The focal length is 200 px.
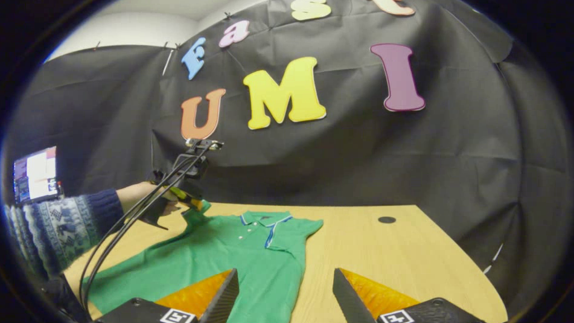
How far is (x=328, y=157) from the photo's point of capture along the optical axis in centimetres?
68.4

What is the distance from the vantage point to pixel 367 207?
0.599m

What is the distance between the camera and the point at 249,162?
80.3 centimetres

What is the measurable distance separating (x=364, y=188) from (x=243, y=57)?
87.5 centimetres

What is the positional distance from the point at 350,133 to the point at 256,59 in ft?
1.916

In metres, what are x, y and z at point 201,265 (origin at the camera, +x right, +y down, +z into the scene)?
(-0.177, 0.231, 0.307)

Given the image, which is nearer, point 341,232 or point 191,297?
point 191,297

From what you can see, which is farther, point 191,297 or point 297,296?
point 297,296

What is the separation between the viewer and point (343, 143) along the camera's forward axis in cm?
65.7

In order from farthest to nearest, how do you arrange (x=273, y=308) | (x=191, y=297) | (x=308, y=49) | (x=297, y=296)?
(x=308, y=49), (x=297, y=296), (x=273, y=308), (x=191, y=297)

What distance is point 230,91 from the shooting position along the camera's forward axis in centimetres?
84.7

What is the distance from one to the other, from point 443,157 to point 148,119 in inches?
59.69

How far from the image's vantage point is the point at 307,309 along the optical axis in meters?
0.185

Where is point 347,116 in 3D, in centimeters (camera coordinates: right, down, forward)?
(20.6, -18.0, 62.8)

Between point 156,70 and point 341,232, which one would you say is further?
point 156,70

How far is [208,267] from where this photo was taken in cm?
30.1

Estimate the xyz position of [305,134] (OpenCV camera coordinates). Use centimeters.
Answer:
(6.8, -11.2, 70.0)

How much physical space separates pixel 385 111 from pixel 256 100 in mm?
514

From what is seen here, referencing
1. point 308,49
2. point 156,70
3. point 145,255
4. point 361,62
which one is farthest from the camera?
point 156,70

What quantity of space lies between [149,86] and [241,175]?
3.441 ft

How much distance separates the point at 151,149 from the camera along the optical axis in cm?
98.1

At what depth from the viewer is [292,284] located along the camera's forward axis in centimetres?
24.1

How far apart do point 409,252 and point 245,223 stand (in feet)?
1.432
